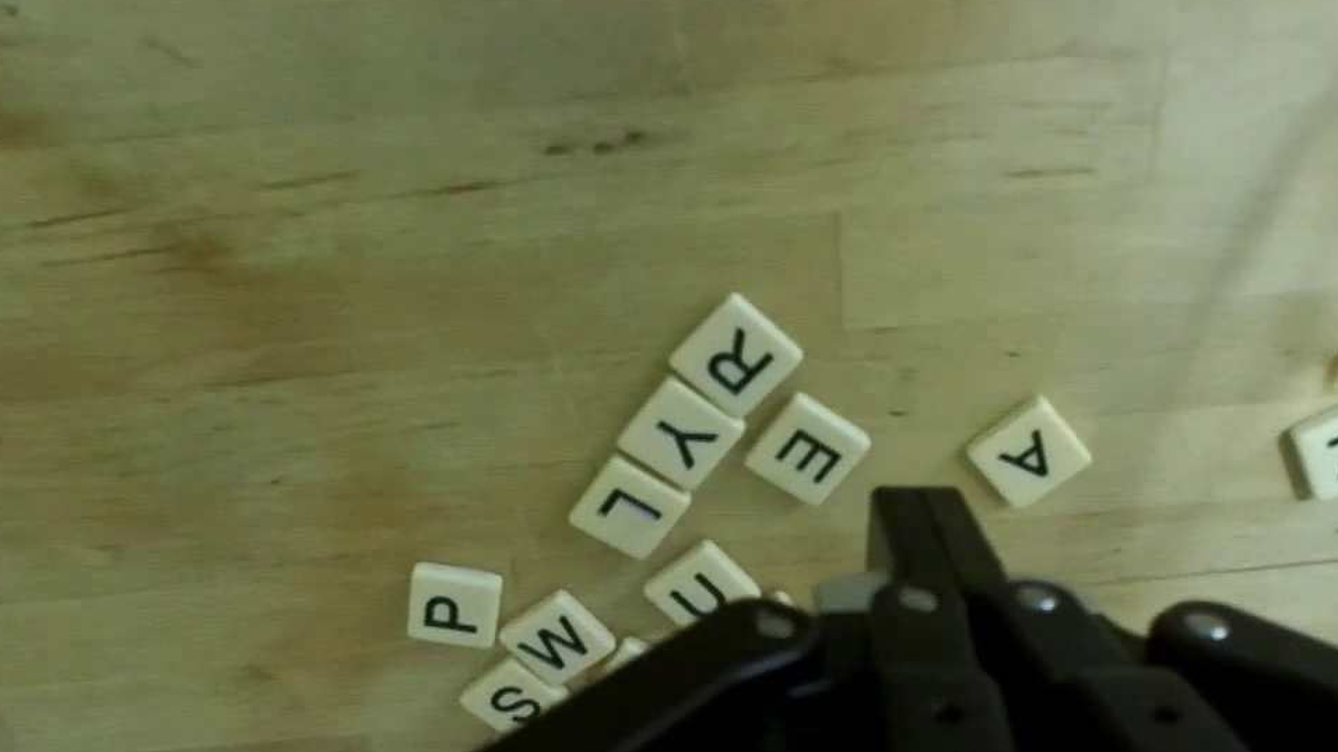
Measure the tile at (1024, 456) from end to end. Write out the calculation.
True size: about 2.0 cm
Edges: (988, 484), (1067, 424)
Size in the image = sqrt((1067 - 988)^2 + (484 - 424)^2) = 99 px
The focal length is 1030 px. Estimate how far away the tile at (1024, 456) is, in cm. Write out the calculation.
Depth = focal length * true size / size in the image = 1030 * 2.0 / 99 = 20.8 cm
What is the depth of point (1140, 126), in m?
0.18
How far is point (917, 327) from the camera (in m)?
0.20
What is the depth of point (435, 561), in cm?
22.0
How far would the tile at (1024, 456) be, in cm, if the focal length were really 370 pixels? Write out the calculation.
Depth = focal length * true size / size in the image = 370 * 2.0 / 99 = 7.5 cm
